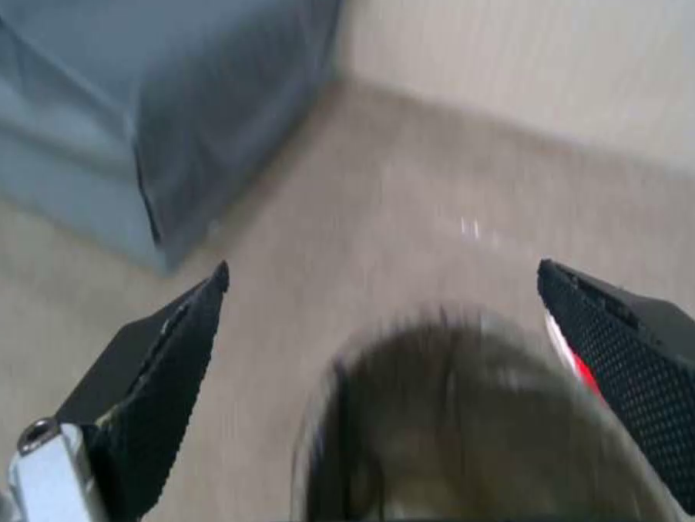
Farther one, the bin at x=474, y=429 or point x=288, y=79?
point x=288, y=79

Farther one, point x=675, y=214 or point x=376, y=304?
point x=675, y=214

Farther one, point x=625, y=170 or point x=272, y=454?
point x=625, y=170

What's the camera's distance to point x=495, y=150 (m)?
approximately 1.048 metres

how far away is the bin at x=474, y=429 from point x=376, y=304
Measure in m.
approximately 0.357 metres

What's the distance to point x=594, y=97 from the camera position (m)?
approximately 1.045 metres

Point x=625, y=170 is how far from point x=594, y=97 (m)?
approximately 0.176 metres

